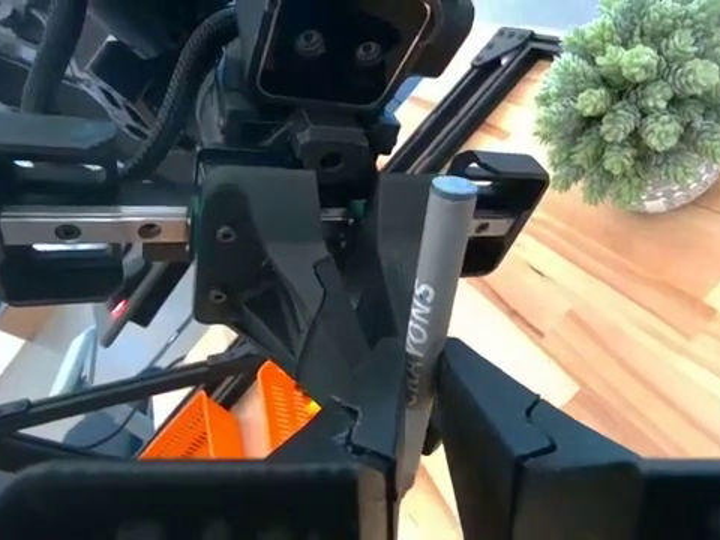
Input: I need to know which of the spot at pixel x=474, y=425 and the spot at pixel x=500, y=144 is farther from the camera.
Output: Of the spot at pixel x=474, y=425 and the spot at pixel x=500, y=144, the camera is farther from the spot at pixel x=500, y=144.
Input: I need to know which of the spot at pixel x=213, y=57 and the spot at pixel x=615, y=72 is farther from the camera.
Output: Of the spot at pixel x=213, y=57 and the spot at pixel x=615, y=72, the camera is farther from the spot at pixel x=615, y=72.
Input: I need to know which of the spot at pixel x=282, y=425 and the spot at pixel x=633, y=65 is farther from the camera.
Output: Of the spot at pixel x=282, y=425 and the spot at pixel x=633, y=65, the camera is farther from the spot at pixel x=282, y=425.
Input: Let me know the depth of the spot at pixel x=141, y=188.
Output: Seen from the camera, the spot at pixel x=141, y=188 lies at a depth of 14.4 cm.
